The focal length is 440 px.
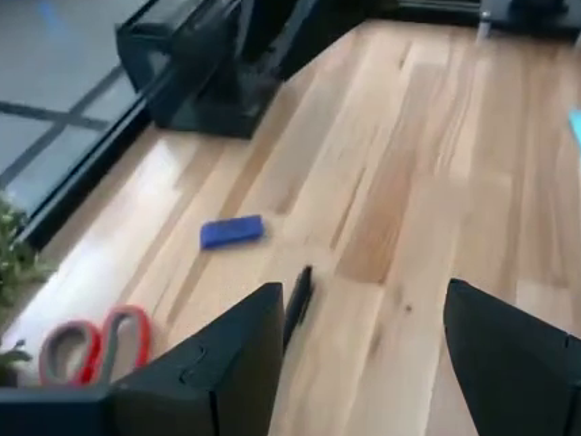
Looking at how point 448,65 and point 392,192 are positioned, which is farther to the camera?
point 448,65

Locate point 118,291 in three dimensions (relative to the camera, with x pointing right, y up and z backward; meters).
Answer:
(-0.126, -0.055, -0.335)

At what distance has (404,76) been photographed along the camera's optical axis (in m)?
0.46

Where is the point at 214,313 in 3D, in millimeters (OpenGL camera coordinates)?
(-52, -67, -312)

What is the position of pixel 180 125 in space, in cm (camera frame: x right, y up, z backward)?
(-10.6, 9.1, -44.3)

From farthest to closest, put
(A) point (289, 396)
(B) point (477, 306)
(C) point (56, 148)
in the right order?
(C) point (56, 148) > (A) point (289, 396) > (B) point (477, 306)

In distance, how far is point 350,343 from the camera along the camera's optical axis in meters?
0.28

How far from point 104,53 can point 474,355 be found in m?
2.58

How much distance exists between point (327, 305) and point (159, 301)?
0.12 metres

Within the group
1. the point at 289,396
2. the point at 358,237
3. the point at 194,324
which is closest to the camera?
the point at 289,396

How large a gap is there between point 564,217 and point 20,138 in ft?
6.89

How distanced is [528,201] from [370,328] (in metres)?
0.17

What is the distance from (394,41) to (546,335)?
499 mm

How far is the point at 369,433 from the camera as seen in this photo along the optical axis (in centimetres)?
24.7

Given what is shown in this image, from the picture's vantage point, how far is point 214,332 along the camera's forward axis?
7.7 centimetres

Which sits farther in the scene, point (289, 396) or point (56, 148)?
point (56, 148)

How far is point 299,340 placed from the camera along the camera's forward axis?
29.1 centimetres

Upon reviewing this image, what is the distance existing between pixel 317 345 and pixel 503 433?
0.22 meters

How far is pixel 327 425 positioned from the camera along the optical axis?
0.25 metres

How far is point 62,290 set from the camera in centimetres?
34.2

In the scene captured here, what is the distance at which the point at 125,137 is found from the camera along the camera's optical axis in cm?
43.7

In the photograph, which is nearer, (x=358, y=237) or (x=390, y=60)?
(x=358, y=237)

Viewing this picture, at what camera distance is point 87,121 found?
76.60 inches
